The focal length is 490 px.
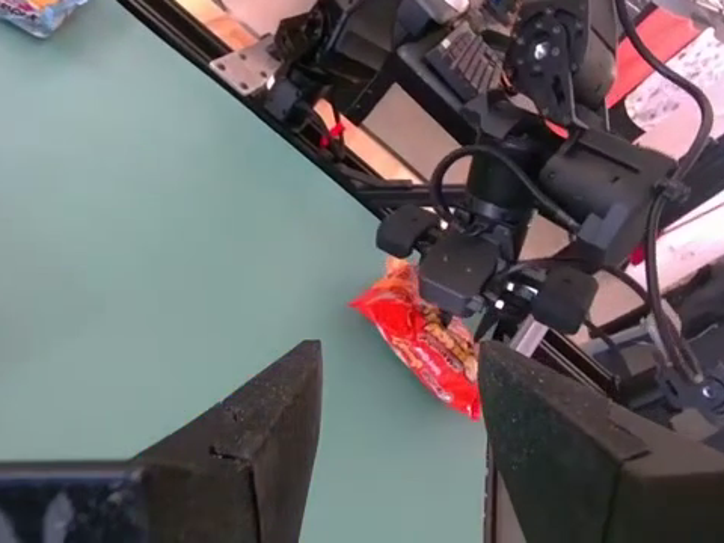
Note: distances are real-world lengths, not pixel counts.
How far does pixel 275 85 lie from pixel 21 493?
0.545 metres

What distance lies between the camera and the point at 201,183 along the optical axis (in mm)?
426

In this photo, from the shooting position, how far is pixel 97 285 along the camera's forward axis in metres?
0.310

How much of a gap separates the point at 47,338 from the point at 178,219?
142 millimetres

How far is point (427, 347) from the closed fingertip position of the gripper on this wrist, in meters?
0.330

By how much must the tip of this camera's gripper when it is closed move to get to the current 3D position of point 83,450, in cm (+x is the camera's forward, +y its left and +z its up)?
(14.2, 15.5, -7.4)

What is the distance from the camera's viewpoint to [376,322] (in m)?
0.427

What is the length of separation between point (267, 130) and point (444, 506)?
41.1 cm

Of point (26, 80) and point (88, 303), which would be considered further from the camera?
point (26, 80)

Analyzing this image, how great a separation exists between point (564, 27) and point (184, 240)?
30.4cm

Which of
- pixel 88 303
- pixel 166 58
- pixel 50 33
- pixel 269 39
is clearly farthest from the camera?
pixel 269 39

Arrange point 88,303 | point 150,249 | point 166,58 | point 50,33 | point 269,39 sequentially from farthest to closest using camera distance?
point 269,39, point 166,58, point 50,33, point 150,249, point 88,303

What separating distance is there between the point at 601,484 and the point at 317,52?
495 millimetres

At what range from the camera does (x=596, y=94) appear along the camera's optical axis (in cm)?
33.9

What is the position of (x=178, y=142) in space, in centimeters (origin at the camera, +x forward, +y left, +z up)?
(43.6, 16.4, 11.5)

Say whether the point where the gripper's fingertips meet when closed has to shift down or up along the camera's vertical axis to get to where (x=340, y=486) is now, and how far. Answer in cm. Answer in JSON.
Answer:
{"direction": "down", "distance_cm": 12.9}

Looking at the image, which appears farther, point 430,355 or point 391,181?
point 391,181

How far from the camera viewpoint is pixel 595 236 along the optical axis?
1.003ft

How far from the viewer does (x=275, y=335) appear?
379 mm

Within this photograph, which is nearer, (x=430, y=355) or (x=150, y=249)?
(x=150, y=249)

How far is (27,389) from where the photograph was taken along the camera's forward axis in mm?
252

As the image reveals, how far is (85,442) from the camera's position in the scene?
254 millimetres

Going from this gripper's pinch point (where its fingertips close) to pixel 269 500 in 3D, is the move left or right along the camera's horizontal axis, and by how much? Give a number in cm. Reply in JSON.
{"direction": "left", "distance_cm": 2.2}

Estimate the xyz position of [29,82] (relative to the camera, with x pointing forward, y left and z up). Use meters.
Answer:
(0.371, 0.256, 0.146)

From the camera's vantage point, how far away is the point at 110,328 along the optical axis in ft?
0.982

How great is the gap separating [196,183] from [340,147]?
200mm

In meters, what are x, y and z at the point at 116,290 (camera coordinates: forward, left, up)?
(0.317, 0.161, -0.012)
